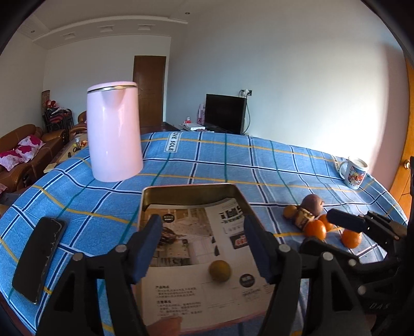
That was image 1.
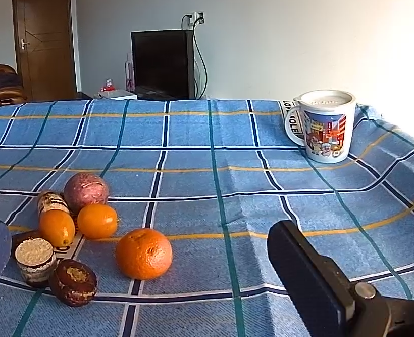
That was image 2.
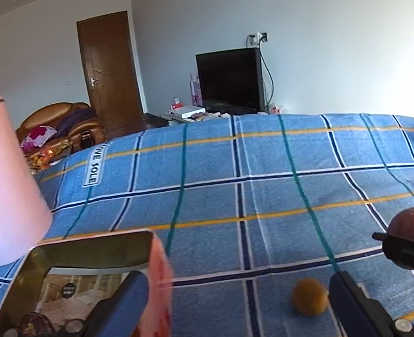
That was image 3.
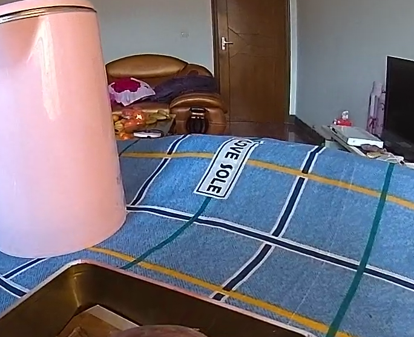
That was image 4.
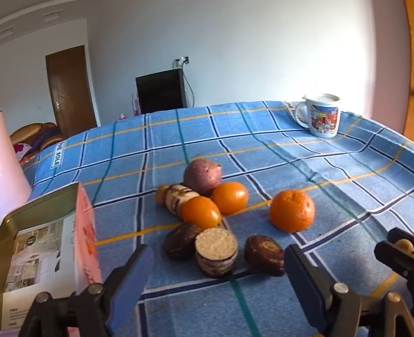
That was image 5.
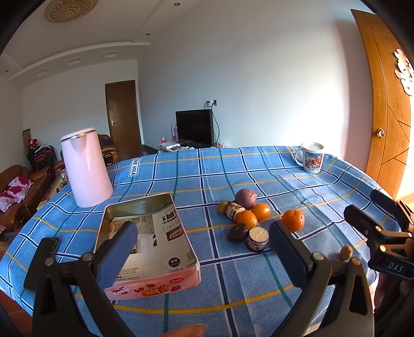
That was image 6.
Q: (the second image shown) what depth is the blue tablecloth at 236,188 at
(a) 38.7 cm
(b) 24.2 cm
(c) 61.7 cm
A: (a) 38.7 cm
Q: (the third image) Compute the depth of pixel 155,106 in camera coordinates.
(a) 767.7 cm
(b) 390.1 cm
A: (b) 390.1 cm
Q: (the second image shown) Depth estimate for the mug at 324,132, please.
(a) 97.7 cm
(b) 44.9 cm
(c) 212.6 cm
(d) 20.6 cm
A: (b) 44.9 cm
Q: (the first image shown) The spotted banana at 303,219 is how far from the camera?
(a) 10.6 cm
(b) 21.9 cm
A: (b) 21.9 cm
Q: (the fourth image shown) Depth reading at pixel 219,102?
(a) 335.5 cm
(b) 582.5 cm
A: (a) 335.5 cm
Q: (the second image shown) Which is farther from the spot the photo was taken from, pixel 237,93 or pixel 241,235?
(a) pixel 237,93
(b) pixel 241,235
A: (a) pixel 237,93
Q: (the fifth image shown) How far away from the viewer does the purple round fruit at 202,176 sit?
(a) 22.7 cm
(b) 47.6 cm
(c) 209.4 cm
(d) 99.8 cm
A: (a) 22.7 cm
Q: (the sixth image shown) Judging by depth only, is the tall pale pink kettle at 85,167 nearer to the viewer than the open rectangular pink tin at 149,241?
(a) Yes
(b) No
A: (b) No
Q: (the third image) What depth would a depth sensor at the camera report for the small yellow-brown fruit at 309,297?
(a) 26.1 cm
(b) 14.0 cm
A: (b) 14.0 cm
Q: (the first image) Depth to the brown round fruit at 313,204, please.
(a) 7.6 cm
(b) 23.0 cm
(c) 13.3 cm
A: (b) 23.0 cm
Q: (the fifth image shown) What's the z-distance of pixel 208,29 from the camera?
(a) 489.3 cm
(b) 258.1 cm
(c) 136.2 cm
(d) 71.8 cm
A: (c) 136.2 cm
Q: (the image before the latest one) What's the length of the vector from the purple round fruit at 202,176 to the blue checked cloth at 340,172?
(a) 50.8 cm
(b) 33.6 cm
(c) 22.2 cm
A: (c) 22.2 cm
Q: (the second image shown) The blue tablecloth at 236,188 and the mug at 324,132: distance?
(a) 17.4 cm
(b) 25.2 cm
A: (a) 17.4 cm
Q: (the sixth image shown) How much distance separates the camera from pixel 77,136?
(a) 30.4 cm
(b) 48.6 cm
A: (a) 30.4 cm
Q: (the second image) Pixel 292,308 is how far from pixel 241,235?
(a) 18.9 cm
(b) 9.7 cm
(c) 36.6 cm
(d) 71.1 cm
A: (b) 9.7 cm
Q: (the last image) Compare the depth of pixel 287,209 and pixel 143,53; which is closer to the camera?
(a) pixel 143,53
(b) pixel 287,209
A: (b) pixel 287,209
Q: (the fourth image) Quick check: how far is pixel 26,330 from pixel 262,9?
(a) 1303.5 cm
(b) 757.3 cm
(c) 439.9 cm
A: (c) 439.9 cm
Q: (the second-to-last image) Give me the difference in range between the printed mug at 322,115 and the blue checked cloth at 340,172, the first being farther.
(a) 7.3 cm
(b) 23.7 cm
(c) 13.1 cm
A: (c) 13.1 cm
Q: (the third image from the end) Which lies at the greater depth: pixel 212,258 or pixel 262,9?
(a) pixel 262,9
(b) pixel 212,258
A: (a) pixel 262,9
